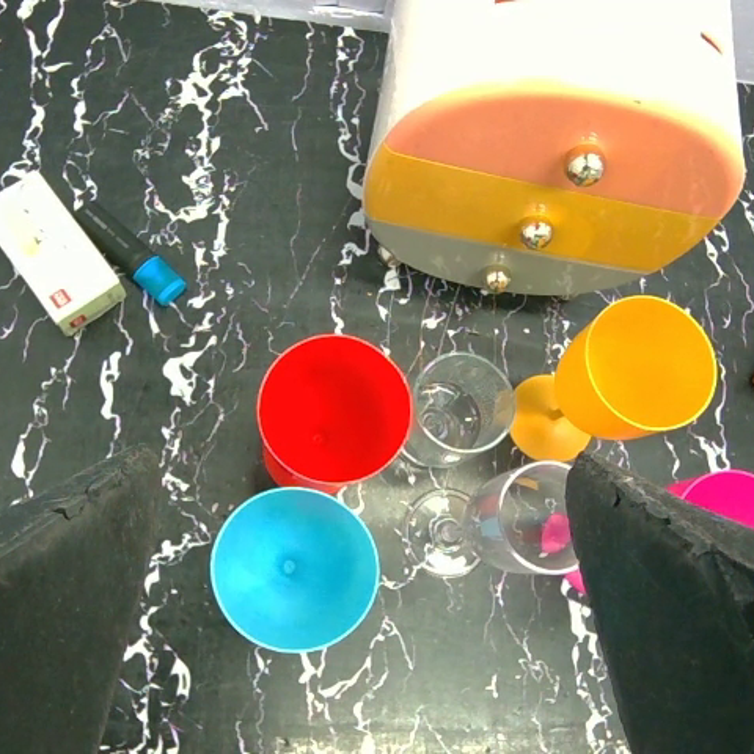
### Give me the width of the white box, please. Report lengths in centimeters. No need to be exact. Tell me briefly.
5 cm, roughly.

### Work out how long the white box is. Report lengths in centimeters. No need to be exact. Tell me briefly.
around 12 cm

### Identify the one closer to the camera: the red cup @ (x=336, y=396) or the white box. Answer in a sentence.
That would be the red cup.

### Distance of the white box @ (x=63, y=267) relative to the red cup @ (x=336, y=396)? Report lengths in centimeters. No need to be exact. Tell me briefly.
Close to 23 cm.

